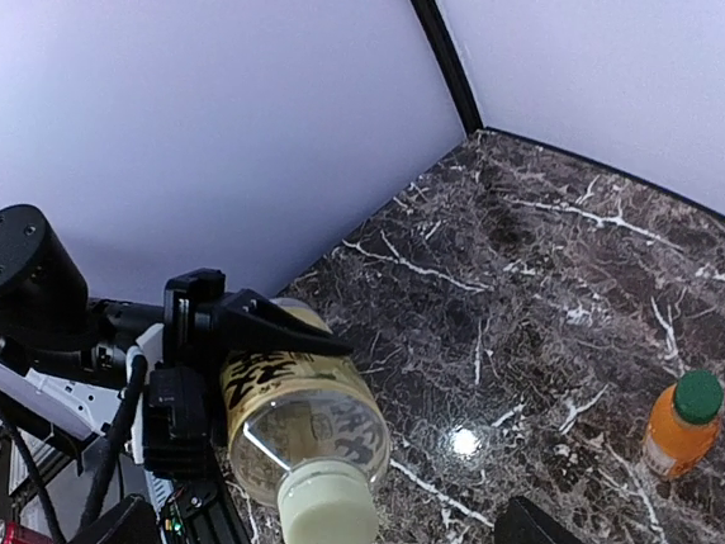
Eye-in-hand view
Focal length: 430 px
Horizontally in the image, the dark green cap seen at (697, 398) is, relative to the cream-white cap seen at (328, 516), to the right.
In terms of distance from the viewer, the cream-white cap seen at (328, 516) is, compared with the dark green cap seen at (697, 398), closer.
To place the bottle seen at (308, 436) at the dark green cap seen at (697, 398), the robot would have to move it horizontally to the right in the image.
